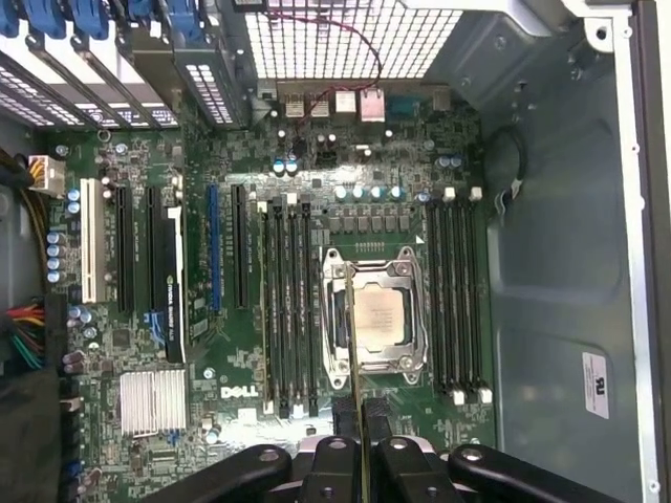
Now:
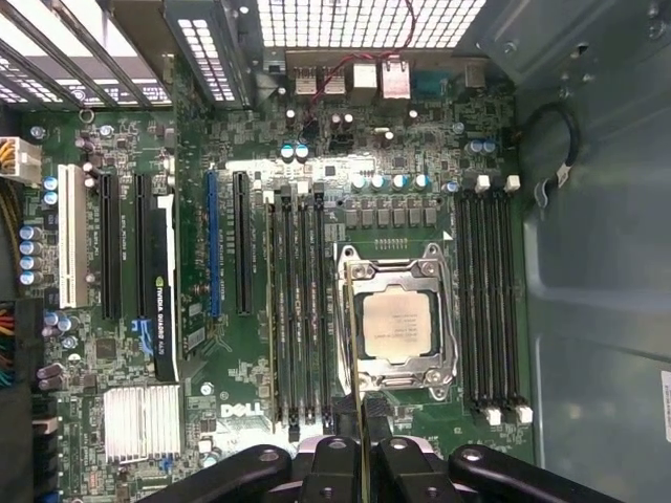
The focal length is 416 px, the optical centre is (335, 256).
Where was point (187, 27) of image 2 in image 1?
[193, 70]
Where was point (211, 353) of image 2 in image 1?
[212, 342]
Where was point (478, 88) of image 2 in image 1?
[445, 111]
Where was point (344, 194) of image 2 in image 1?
[329, 203]
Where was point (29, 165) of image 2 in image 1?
[56, 179]
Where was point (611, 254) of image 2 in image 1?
[550, 256]
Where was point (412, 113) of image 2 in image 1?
[388, 133]
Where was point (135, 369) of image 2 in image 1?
[147, 356]
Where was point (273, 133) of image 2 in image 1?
[266, 150]
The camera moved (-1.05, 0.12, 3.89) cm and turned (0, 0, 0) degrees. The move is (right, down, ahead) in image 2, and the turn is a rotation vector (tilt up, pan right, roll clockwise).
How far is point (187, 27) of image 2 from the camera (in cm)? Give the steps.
In image 1: (193, 70)
Lens distortion: small
Without the rotation = (193, 70) rotated by (0, 0, 0) degrees = (193, 70)
Shift in y = 70 - 27 = 43 px
Pixels from centre = 70 - 256 = -186 px
Depth = (focal length × move down - pixels from centre × move ahead) / shift = (416 × 0.12 - (-186) × 3.89) / 43 = (49.92 - (-723.54)) / 43 = 773.46 / 43 = 18.0 cm
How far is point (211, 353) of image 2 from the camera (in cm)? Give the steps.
In image 1: (212, 342)
Lens distortion: small
Without the rotation = (212, 342) rotated by (0, 0, 0) degrees = (212, 342)
Shift in y = 342 - 353 = -11 px
Pixels from centre = 342 - 256 = 86 px
Depth = (focal length × move down - pixels from centre × move ahead) / shift = (416 × 0.12 - 86 × 3.89) / (-11) = (49.92 - 334.54) / (-11) = -284.62 / (-11) = 25.9 cm
